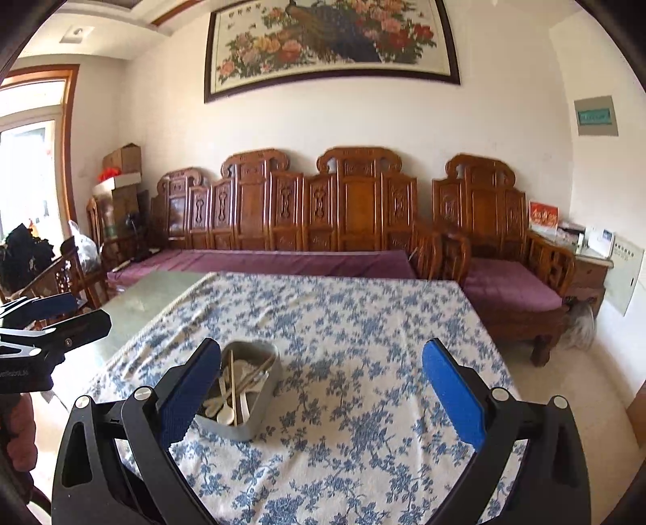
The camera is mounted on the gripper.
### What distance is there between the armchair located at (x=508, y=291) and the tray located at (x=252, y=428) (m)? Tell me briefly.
Estimated: 1.119 meters.

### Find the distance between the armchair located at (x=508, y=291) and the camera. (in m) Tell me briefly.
Depth: 0.889 meters.

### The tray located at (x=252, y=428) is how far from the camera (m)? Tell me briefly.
About 0.336 meters from the camera.

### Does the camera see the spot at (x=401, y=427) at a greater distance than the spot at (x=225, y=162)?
no

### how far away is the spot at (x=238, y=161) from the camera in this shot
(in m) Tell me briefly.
It's 1.532 meters away.

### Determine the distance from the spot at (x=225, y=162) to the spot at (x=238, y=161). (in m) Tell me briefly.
They're about 0.113 meters apart.

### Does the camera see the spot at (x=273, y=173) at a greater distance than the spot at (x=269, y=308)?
yes

